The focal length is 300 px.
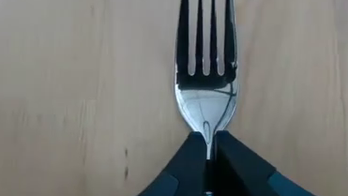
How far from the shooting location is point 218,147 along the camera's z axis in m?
0.092

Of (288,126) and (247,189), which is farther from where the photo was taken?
(288,126)

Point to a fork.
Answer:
(207, 83)

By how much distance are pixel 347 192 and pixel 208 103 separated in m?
0.057

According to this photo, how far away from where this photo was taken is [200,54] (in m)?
0.109

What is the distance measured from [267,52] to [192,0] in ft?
0.112

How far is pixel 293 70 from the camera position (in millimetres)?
110

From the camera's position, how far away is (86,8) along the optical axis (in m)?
0.117

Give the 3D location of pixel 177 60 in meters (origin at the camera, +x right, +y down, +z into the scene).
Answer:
(0.001, -0.014, 0.109)

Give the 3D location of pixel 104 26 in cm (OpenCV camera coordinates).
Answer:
(-2.6, -2.7, 11.6)

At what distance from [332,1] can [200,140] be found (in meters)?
0.074

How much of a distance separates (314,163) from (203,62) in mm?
53

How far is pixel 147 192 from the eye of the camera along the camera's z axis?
0.064 meters

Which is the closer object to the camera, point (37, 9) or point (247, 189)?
point (247, 189)

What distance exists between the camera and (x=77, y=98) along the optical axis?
0.112m

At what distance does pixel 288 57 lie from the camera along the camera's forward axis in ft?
0.363

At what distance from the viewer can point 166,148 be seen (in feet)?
0.352
